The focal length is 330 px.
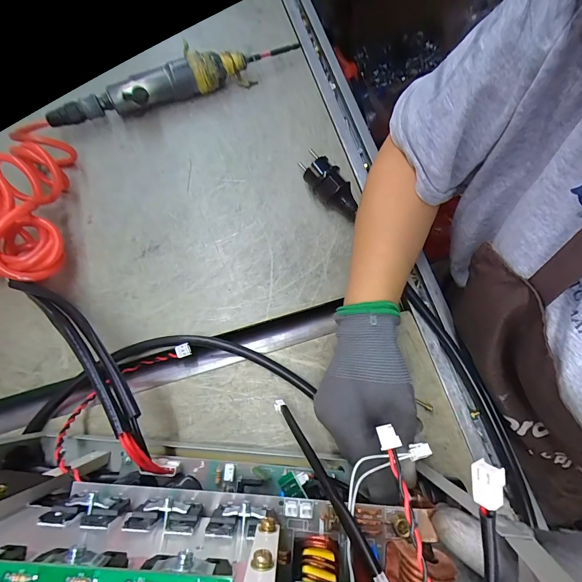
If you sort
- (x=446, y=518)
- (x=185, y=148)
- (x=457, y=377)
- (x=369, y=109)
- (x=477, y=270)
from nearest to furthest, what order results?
(x=446, y=518)
(x=477, y=270)
(x=457, y=377)
(x=185, y=148)
(x=369, y=109)

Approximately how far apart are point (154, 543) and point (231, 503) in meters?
0.050

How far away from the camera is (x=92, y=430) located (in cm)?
32.3

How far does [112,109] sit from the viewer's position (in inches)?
16.48

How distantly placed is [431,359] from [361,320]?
0.127 meters

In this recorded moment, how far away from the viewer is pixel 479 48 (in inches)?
9.12

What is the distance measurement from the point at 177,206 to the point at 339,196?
19.1 cm

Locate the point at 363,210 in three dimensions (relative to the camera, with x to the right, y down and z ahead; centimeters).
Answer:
(7.0, -7.7, 32.1)

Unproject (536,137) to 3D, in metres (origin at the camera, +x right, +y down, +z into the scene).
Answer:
(0.169, -0.105, 0.230)

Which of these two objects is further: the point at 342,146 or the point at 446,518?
the point at 342,146

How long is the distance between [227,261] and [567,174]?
0.301 metres

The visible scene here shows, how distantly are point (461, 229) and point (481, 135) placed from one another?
10.2 centimetres

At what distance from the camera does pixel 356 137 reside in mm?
441

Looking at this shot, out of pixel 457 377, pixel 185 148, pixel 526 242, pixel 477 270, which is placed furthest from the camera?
pixel 185 148

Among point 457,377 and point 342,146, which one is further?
point 342,146

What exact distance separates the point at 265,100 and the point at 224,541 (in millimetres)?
478

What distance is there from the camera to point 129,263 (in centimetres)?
37.7

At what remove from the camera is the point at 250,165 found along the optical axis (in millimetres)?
414

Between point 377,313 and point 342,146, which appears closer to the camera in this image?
point 377,313

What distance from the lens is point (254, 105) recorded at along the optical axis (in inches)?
17.33

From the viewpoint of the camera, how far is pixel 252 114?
43.4cm

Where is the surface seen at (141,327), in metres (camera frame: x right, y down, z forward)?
(-0.160, 0.039, 0.357)

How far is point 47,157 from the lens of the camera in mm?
352
